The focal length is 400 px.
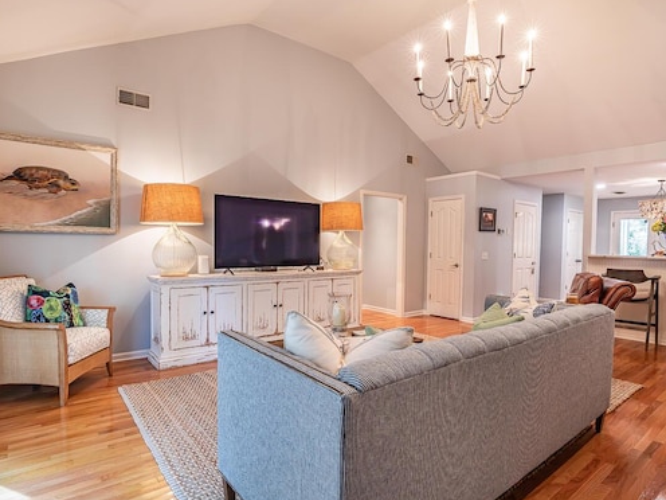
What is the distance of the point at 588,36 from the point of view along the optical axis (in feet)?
13.9

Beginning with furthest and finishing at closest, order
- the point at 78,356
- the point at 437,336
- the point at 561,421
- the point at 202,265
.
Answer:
1. the point at 437,336
2. the point at 202,265
3. the point at 78,356
4. the point at 561,421

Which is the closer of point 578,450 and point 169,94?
point 578,450

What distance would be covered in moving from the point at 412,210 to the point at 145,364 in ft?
15.0

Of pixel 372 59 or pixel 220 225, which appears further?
pixel 372 59

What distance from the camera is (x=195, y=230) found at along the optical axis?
441 centimetres

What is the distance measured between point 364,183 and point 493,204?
7.47ft

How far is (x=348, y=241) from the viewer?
5344 mm

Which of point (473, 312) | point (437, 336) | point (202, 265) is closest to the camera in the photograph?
point (202, 265)

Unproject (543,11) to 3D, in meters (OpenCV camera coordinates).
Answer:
(2.19, -2.49, 4.18)

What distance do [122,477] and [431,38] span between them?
209 inches

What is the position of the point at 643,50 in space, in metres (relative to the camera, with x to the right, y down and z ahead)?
(3.19, -2.05, 4.11)

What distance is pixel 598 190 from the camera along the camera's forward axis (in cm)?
823

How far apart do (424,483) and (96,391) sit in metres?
2.88

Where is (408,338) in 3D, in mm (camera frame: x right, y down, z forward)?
(307, 357, 1617)

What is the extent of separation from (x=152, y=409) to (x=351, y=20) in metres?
4.51

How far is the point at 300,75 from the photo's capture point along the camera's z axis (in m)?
5.25

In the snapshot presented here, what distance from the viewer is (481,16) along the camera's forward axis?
14.6 ft

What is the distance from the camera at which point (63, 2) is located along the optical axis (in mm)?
2773

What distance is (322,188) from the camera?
5.50 m

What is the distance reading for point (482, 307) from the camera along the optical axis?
6465mm

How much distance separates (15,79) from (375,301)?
5.62 meters
